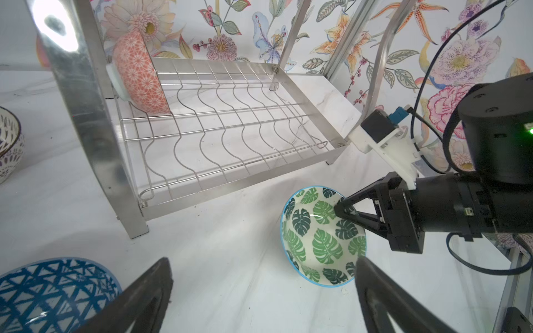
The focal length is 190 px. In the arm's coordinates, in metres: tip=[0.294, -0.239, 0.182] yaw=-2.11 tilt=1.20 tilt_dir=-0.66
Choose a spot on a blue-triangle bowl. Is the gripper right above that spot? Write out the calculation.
Blue-triangle bowl: at (52, 290)
Going straight down, the gripper lands at: (217, 308)
Offset right in the picture ≈ -0.153 m
Offset up in the picture ≈ 0.008 m
Picture right, in the arm's axes = (cos(yaw), sin(yaw)) = (cos(-2.11), sin(-2.11)) = (-0.513, -0.858)
Picture up, in the arm's axes = (-sin(yaw), cos(yaw)) = (0.858, -0.513)
Move = offset right · picture right + offset up · picture up = -0.153 · (-0.513, -0.858) + 0.008 · (0.858, -0.513) = (0.085, 0.127) m
New position = tip + move = (0.294, -0.239) + (0.085, 0.127) = (0.379, -0.112) m
Length of the move = √(0.085² + 0.127²) = 0.153 m
Lined up (within 0.02 m)? 0.153 ≥ 0.02, so no
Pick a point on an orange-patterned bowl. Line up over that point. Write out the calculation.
Orange-patterned bowl: at (138, 75)
Going straight down, the gripper lands at: (217, 308)
Offset right in the picture ≈ -0.150 m
Offset up in the picture ≈ 0.217 m
Picture right, in the arm's axes = (cos(yaw), sin(yaw)) = (cos(-2.11), sin(-2.11)) = (-0.513, -0.858)
Picture up, in the arm's axes = (-sin(yaw), cos(yaw)) = (0.858, -0.513)
Move = offset right · picture right + offset up · picture up = -0.150 · (-0.513, -0.858) + 0.217 · (0.858, -0.513) = (0.263, 0.017) m
New position = tip + move = (0.294, -0.239) + (0.263, 0.017) = (0.557, -0.222) m
Length of the move = √(0.263² + 0.017²) = 0.264 m
Lined up before moving (within 0.02 m)? 0.264 ≥ 0.02, so no
